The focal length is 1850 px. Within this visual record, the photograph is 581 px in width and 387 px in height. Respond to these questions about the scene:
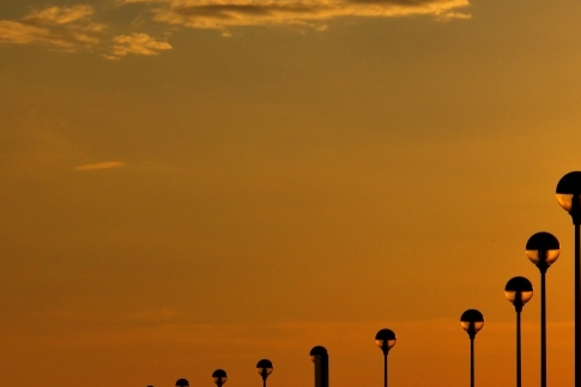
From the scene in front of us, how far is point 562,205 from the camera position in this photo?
30.8m

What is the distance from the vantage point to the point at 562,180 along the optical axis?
101ft

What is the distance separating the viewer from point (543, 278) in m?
36.0

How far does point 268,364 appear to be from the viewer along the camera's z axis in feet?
236
